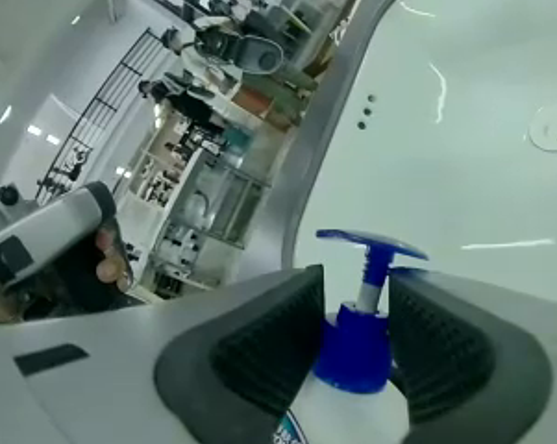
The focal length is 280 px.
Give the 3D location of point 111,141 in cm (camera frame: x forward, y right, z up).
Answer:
(552.2, -348.4, 142.1)

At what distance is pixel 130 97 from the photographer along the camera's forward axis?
5.51 m

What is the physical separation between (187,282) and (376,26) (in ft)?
8.74

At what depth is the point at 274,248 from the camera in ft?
1.01

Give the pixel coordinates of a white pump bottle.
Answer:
[346, 400]

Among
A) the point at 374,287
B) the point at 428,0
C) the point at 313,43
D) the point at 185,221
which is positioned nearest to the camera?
the point at 374,287

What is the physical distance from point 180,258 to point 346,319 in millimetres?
2957

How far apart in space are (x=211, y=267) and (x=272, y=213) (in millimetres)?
2720

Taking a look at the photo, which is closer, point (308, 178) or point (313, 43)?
point (308, 178)

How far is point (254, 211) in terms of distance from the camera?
2.86m

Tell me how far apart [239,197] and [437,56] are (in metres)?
2.64

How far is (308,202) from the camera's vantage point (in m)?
0.29

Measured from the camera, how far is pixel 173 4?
490.3 cm

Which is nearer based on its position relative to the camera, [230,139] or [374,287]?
[374,287]

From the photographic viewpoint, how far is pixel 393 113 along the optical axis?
0.31 m

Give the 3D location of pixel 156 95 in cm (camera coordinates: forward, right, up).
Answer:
(359.6, -175.3, 160.5)

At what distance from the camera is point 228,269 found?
2971mm

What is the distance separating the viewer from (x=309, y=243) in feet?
0.89
